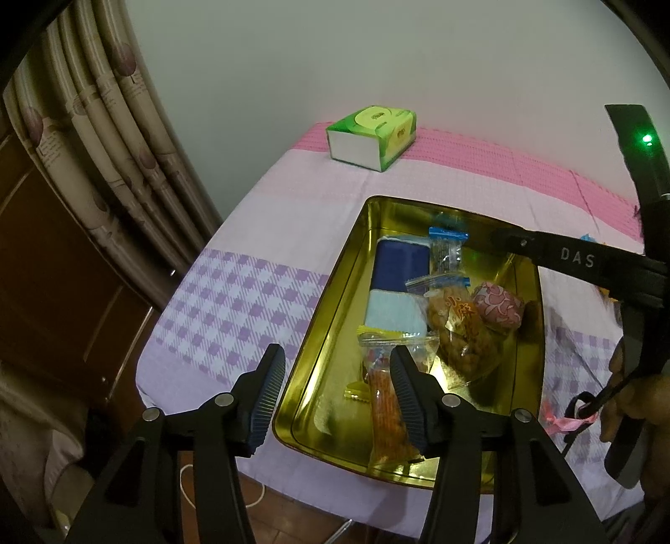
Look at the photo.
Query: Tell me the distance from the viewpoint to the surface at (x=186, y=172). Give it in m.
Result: 0.745 meters
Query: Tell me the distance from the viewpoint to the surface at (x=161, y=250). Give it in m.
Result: 0.743 meters
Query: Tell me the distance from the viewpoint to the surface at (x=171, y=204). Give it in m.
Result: 0.724 meters
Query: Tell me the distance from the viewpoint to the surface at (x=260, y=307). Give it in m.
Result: 0.249 meters
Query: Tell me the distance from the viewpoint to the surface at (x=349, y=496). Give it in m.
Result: 0.146 meters
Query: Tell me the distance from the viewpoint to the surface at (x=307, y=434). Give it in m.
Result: 0.178 meters
